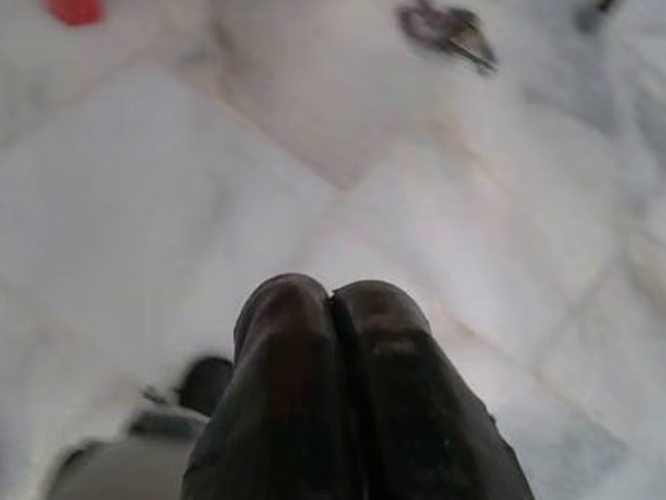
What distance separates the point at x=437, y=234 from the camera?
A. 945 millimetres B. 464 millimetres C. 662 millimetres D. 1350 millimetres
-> C
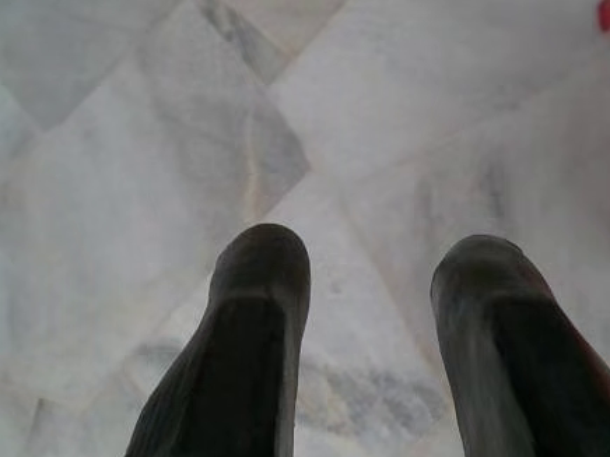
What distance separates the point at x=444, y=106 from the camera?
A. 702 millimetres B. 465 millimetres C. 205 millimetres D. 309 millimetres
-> A
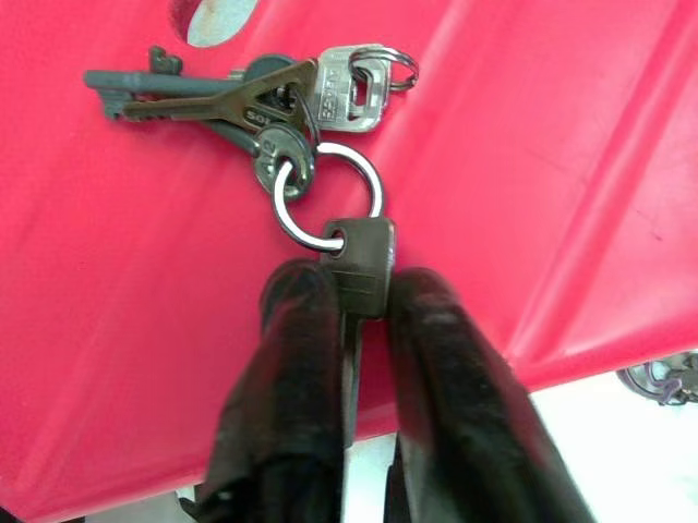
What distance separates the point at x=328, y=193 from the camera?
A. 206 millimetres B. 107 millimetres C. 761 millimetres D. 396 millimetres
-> B
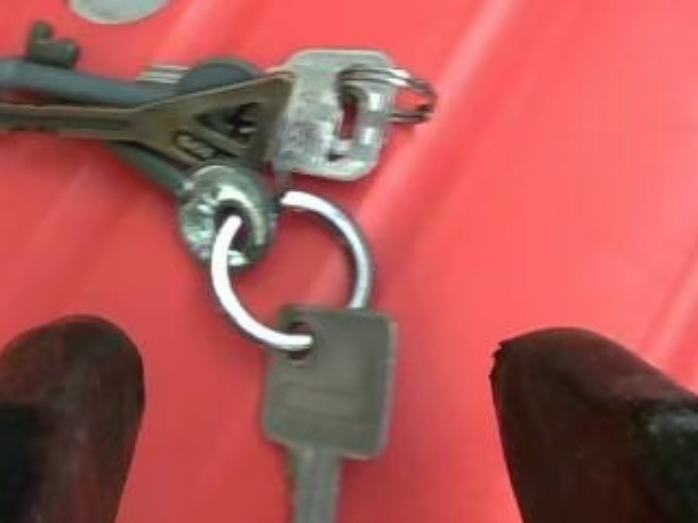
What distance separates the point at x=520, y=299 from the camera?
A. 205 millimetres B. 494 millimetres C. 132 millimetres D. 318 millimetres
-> C
